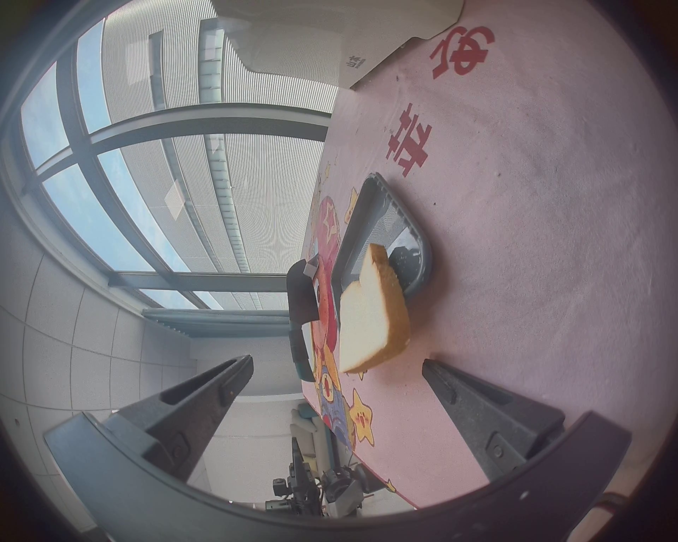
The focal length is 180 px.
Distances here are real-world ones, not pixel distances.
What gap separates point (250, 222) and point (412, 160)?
117.0cm

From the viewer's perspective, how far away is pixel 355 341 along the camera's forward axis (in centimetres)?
12.2

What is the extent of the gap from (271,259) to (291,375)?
9.861ft

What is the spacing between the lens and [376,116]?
150mm

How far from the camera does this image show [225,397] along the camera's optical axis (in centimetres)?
6.8

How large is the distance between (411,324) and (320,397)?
388 mm

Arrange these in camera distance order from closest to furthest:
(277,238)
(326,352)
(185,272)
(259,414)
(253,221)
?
(326,352), (253,221), (277,238), (185,272), (259,414)

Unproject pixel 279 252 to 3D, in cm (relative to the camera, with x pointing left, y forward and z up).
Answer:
(47.1, 141.1, 13.9)

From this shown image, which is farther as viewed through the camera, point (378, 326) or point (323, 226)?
point (323, 226)

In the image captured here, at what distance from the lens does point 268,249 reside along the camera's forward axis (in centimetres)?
135.8

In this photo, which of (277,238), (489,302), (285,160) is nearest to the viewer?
(489,302)

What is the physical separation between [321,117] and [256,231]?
2.709 ft

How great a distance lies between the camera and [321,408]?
37.6 cm

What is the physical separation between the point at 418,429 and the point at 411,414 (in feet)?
0.038

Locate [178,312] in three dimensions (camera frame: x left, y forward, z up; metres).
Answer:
(2.075, 1.876, -0.551)

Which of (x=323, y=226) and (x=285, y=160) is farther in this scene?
(x=285, y=160)

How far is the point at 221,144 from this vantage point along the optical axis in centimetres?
61.6

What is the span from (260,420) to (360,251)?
4.347m

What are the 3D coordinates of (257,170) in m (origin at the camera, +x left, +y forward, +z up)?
(0.391, 0.772, 0.483)

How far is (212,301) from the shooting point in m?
2.078

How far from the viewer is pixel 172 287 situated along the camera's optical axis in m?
1.413

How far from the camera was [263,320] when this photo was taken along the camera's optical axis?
7.210 feet

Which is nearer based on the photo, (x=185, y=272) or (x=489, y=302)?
(x=489, y=302)
